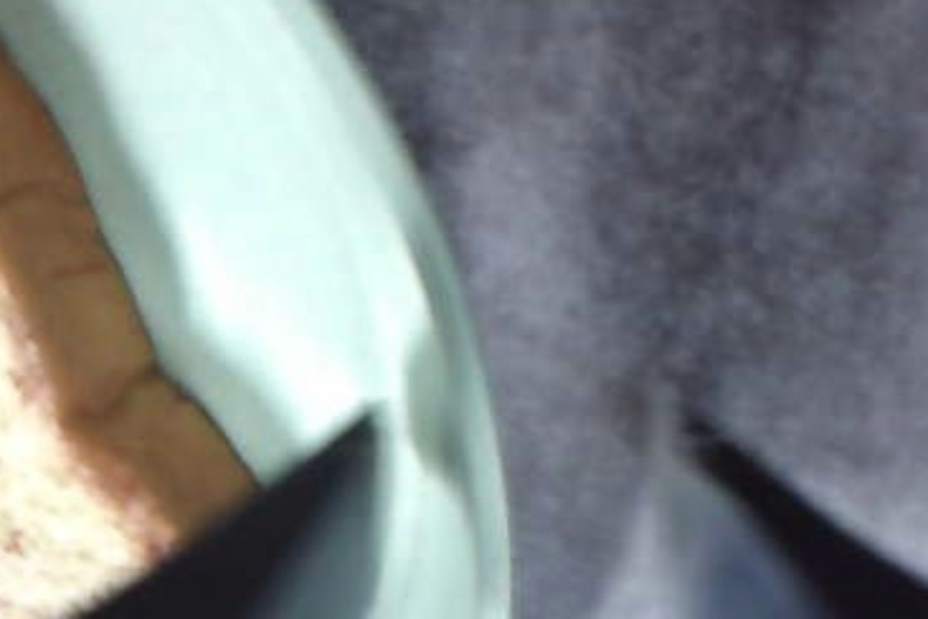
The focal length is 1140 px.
Does the ray from the fingers go within 0.78 inches of the plate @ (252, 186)?
no
Suppose you drive the end effector forward by 1.3 inches. Would you still come up short of the plate?
no
